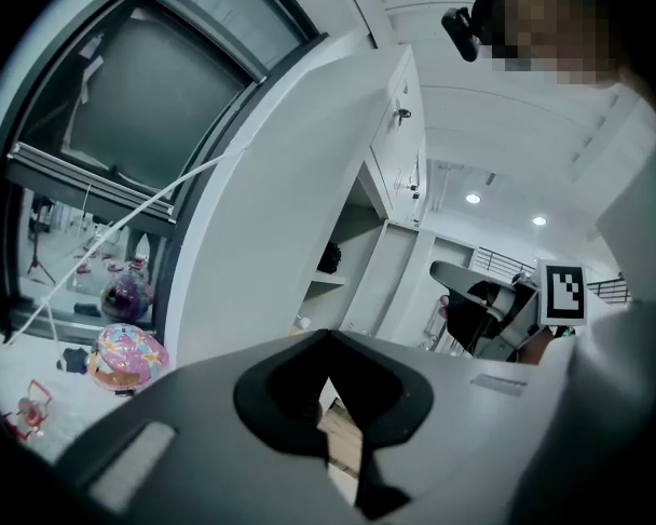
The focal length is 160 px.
closer to viewer point (339, 194) vs point (367, 257)	point (339, 194)
larger camera distance point (448, 145) or point (392, 250)	point (448, 145)
point (299, 239) depth value (inches)	7.7
depth at point (234, 358) (inches)	2.6
point (385, 266) z-depth (inches)	16.9
distance between point (367, 257) and point (392, 250) (inches)	3.0
